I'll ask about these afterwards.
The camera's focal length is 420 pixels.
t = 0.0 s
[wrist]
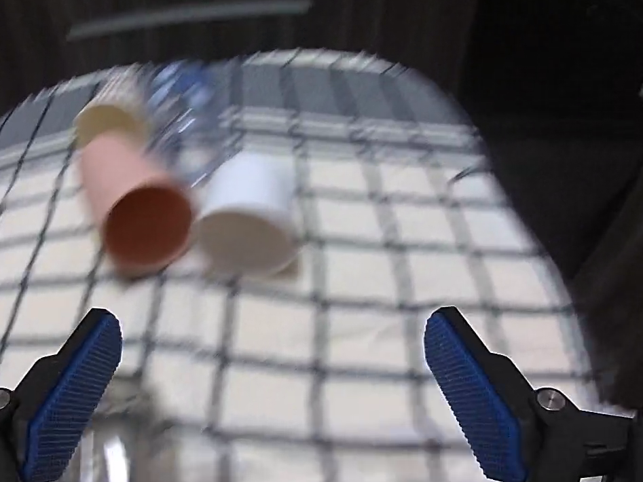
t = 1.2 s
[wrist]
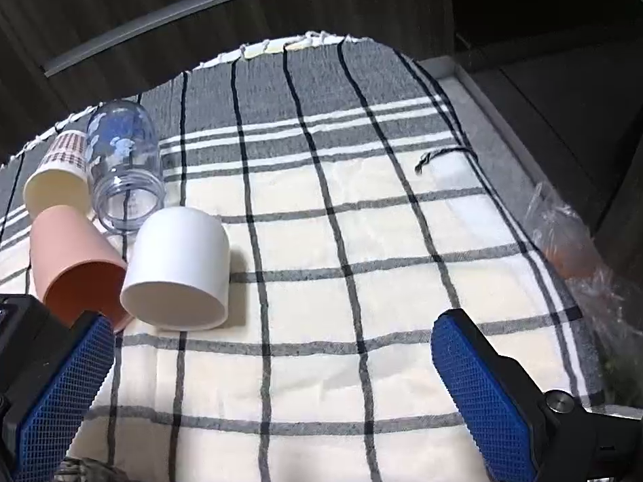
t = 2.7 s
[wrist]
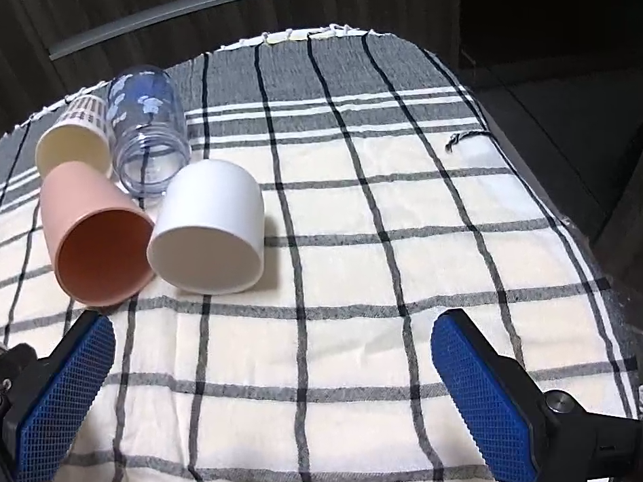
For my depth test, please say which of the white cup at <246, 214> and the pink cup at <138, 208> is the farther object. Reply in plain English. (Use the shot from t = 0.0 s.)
Looks like the pink cup.
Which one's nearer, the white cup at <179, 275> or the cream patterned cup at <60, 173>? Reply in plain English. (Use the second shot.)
Going with the white cup.
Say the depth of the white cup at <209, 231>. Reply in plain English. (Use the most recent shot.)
The camera is 21.2 cm from the white cup at <209, 231>.
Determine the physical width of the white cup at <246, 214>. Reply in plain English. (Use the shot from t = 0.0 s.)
Just about 5.9 cm.
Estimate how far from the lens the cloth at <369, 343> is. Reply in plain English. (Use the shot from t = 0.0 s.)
The depth is 23.9 cm.
